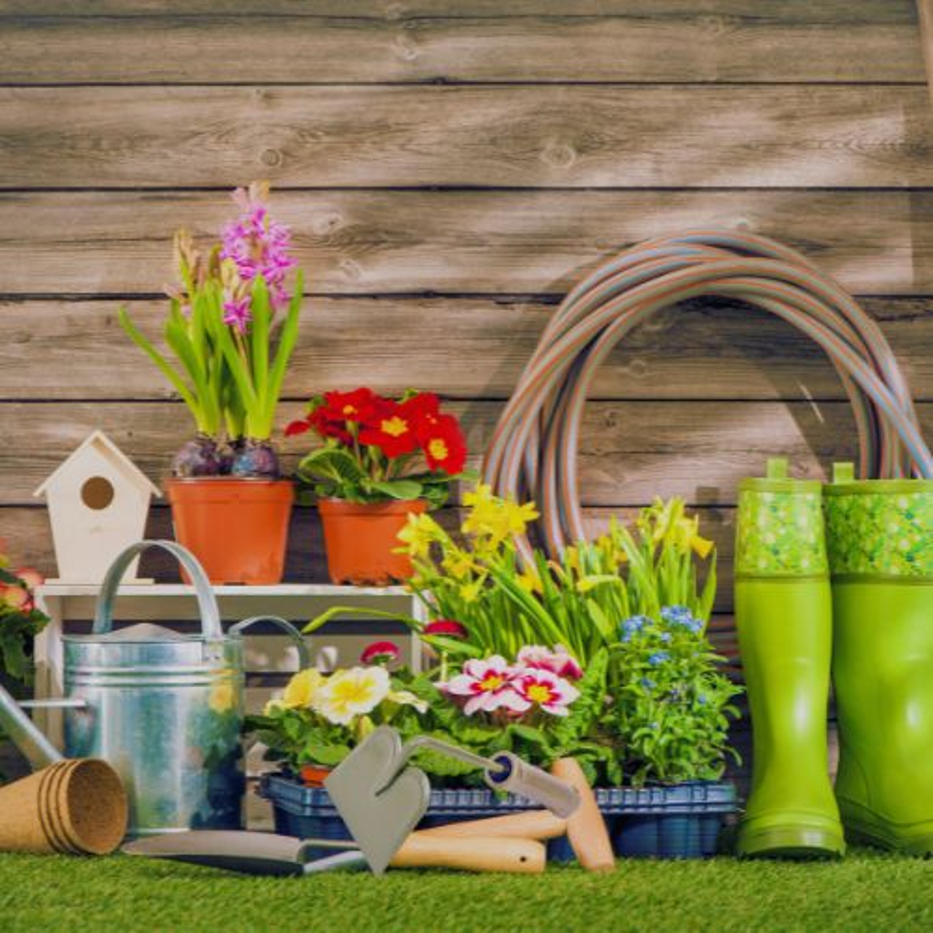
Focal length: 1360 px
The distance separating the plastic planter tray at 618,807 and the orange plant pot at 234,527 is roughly 0.48 m.
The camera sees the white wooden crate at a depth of 1.48 m.
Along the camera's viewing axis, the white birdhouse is 1.43 m out.
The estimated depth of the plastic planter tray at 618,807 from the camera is 1.19 m.
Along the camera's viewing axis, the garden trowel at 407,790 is 1.07 m out.
